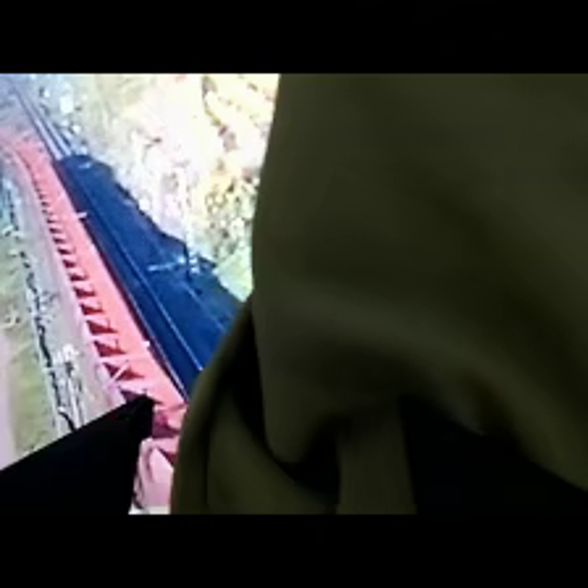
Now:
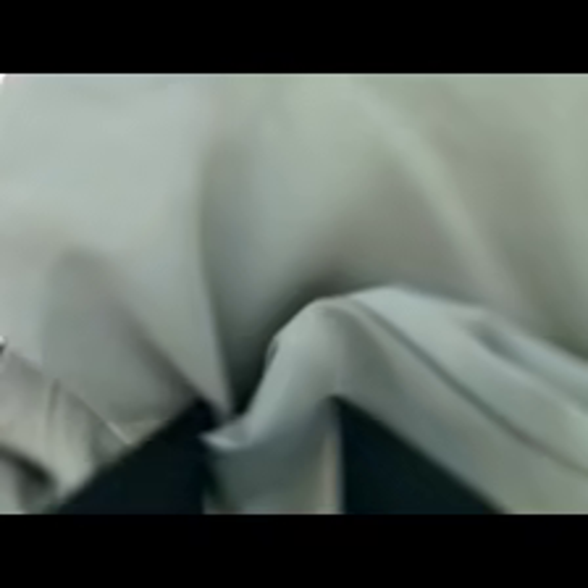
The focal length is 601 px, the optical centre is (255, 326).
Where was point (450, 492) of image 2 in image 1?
on the gripper
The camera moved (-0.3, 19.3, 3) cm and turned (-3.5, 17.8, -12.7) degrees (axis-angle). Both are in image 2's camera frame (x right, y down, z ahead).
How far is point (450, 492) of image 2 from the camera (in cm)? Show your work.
Same point in image 1: it moves with the camera, so can't triangulate
Depth ≈ 14.5 cm
